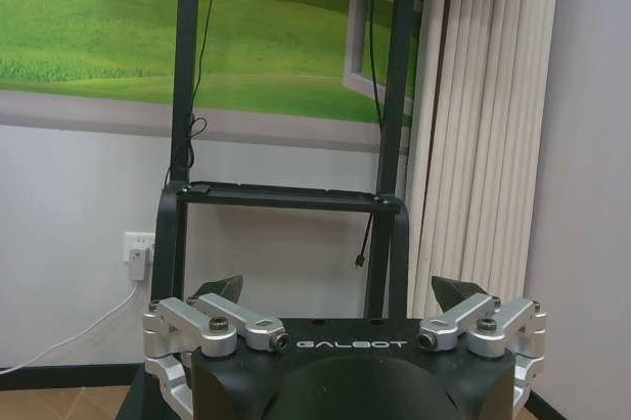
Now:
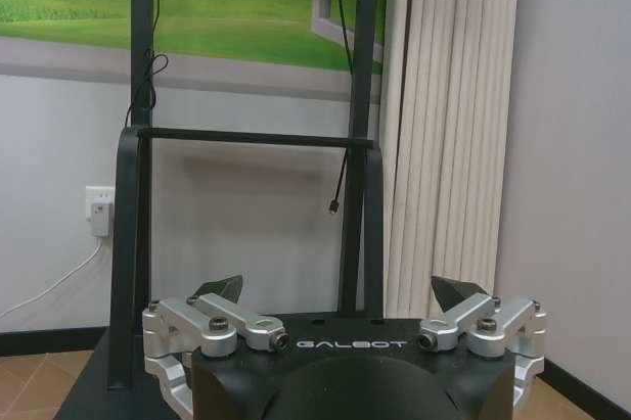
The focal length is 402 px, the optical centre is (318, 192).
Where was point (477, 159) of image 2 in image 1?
[504, 214]
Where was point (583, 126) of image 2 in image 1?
[614, 191]
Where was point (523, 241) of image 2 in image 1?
[549, 297]
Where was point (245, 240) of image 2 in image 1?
[273, 285]
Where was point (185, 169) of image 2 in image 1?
[218, 216]
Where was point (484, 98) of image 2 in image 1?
[513, 154]
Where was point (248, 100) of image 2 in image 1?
[280, 151]
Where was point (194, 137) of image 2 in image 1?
[231, 202]
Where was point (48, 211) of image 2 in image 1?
[91, 254]
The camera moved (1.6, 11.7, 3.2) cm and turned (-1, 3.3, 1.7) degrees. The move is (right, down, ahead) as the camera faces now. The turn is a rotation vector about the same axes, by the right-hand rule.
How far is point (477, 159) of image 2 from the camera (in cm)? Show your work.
Same point in image 1: (504, 214)
Lens distortion: small
Without the rotation = (504, 214) rotated by (1, -3.3, -1.7) degrees = (477, 201)
Parallax in y = 201 − 159 = 42 px
Pixels from centre = 201 − 192 = 9 px
Depth = (focal length × move down − pixels from centre × move ahead) ÷ parallax = (402 × 11.7 − 9 × 3.2) ÷ 42 = (4703.4 − 28.8) ÷ 42 = 4674.6 ÷ 42 = 111.3 cm
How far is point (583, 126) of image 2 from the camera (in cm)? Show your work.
Same point in image 1: (614, 191)
Lens distortion: small
Without the rotation = (614, 191) rotated by (1, -3.3, -1.7) degrees = (580, 176)
Parallax in y = 176 − 126 = 50 px
Pixels from centre = 176 − 192 = -16 px
Depth = (focal length × move down − pixels from centre × move ahead) ÷ parallax = (402 × 11.7 − (-16) × 3.2) ÷ 50 = (4703.4 − (-51.2)) ÷ 50 = 4754.6 ÷ 50 = 95.1 cm
